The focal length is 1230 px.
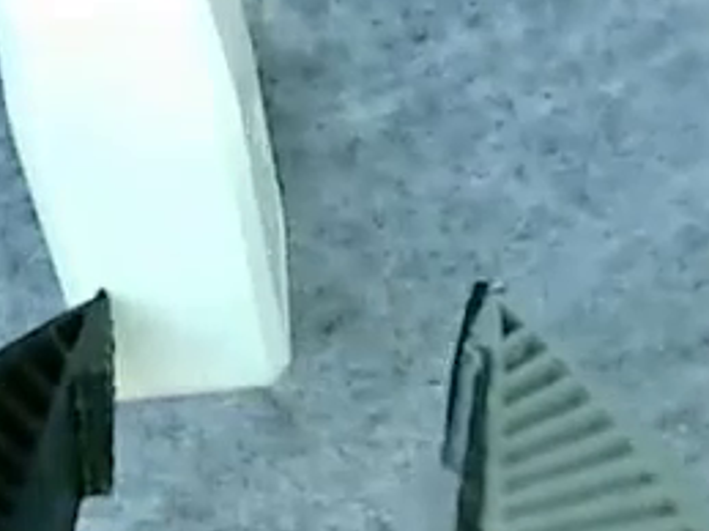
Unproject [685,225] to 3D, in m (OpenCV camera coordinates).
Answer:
(0.039, -0.005, 0.156)

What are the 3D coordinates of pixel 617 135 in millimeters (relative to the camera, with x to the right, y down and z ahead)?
(30, -15, 146)

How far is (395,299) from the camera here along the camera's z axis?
6.29 inches

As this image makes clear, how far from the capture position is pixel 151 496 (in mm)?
179

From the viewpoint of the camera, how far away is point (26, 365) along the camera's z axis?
116 millimetres

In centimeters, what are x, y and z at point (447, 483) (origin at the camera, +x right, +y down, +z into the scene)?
(1.3, 3.1, 18.3)

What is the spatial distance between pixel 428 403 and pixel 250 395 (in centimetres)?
2.4

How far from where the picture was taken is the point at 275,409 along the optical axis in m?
0.171

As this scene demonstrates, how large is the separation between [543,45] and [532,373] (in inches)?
1.60

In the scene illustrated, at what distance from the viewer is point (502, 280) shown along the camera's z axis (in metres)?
0.159

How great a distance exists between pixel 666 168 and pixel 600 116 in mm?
11

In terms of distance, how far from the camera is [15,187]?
14.3cm

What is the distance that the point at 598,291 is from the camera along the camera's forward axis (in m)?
0.161

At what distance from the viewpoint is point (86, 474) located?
121 mm

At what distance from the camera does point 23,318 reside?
0.514 feet

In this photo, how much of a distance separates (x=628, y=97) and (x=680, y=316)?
3.5cm

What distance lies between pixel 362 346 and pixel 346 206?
0.023 m

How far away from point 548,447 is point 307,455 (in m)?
0.075
